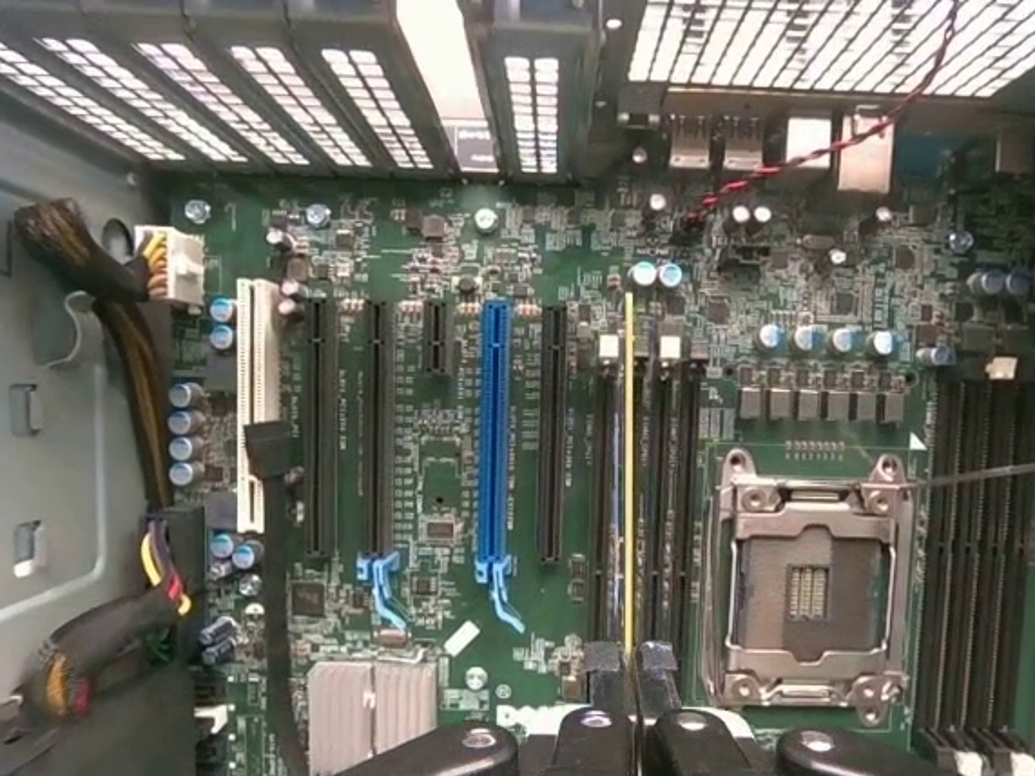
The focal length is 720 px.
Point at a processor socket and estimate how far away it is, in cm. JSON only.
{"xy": [807, 581], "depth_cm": 26.1}
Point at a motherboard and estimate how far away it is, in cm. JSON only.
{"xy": [435, 455], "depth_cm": 25.7}
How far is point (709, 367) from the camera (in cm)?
25.7
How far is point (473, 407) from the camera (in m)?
0.26
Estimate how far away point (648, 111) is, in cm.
22.4
